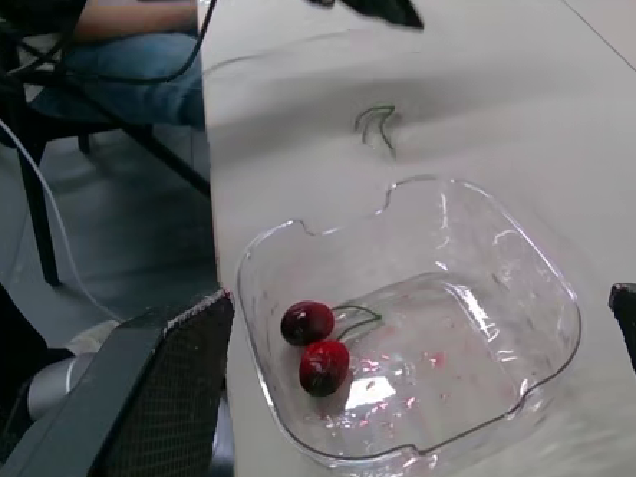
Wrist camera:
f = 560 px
**Question:** Could you figure out which of point (625,55) and point (131,46) is farther away?
**Answer:** point (131,46)

**Question:** Tell me the distance between the camera and point (339,125).
**Answer:** approximately 49.9 cm

**Question:** Estimate depth: point (201,400).
**Answer:** approximately 8.5 cm

**Question:** For this image, determine the depth of point (170,390).
**Answer:** approximately 7.4 cm

